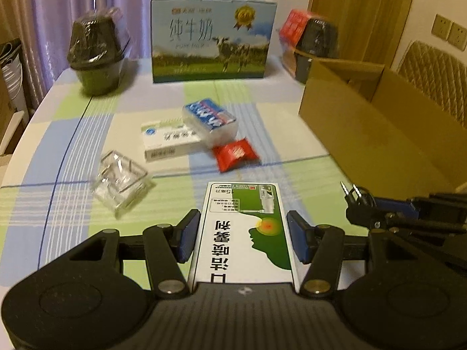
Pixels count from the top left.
### Along the horizontal axis of the image, is the white-and-green flat medicine box seen at 169,141 left or right of the green-and-white rectangular cardboard spray box seen at 246,230?
Left

### To get the green-and-white rectangular cardboard spray box seen at 246,230 over to the blue-and-green milk carton case seen at 213,39, would it have to move closer to the camera or farther from the camera?
Farther

### When the blue-and-green milk carton case seen at 213,39 is moved to the blue-and-white wrapped tissue pack, is the motion up or down in the image?
Down

